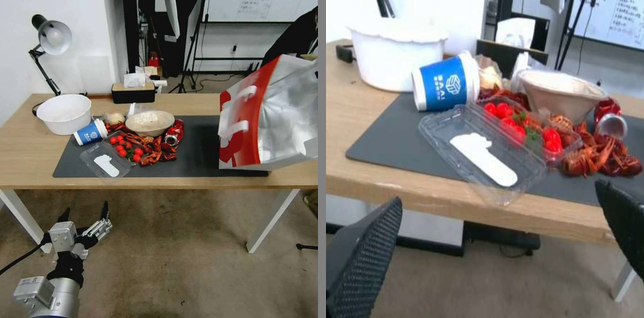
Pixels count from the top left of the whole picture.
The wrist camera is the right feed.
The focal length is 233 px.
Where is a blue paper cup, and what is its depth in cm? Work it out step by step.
Position in the image: (444, 82)
Edges: (414, 95), (478, 73)
Size in pixels = √((478 − 414)² + (95 − 73)²) = 68 px
Physical size ≈ 12.3 cm
Depth = focal length × physical size / size in pixels = 233 × 12.3 / 68 = 42.1 cm
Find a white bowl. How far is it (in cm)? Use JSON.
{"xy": [395, 53], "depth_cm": 45.0}
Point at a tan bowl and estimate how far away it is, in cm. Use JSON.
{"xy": [561, 93], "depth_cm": 43.3}
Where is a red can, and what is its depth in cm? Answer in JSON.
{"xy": [610, 120], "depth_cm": 42.4}
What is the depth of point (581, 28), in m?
2.364
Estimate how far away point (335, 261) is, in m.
0.080
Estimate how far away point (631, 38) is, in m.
2.407
